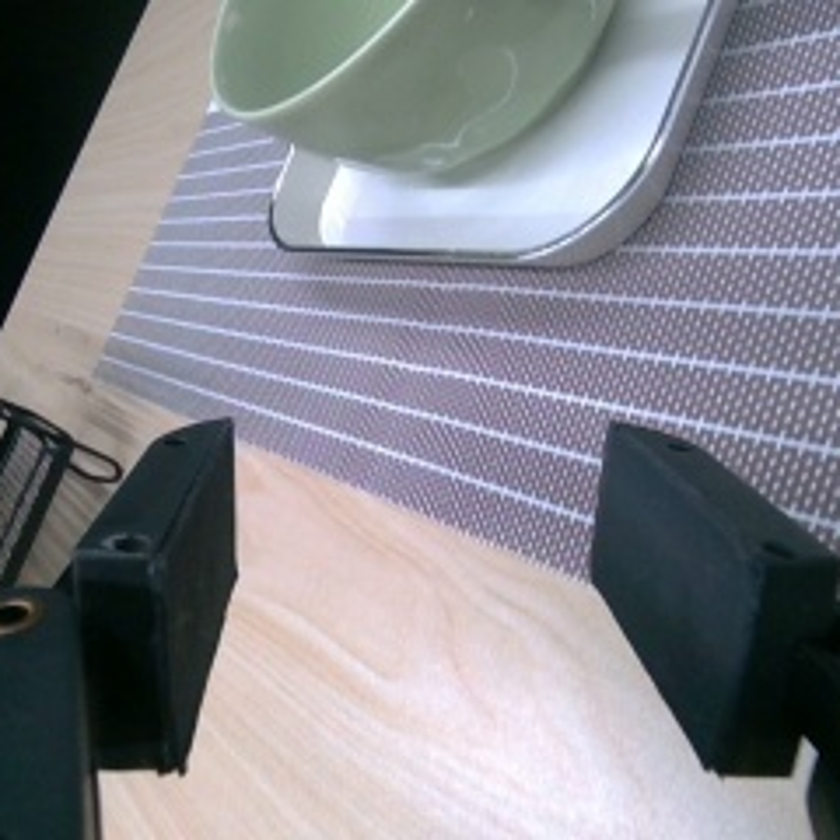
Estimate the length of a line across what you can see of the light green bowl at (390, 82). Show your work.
Actual size ≈ 9.7 cm
Opposite edges: (215, 85), (568, 85)
Apparent size = 568 − 215 = 353 px
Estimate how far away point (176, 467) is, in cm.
9.0
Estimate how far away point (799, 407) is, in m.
0.140
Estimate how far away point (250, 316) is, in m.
0.297
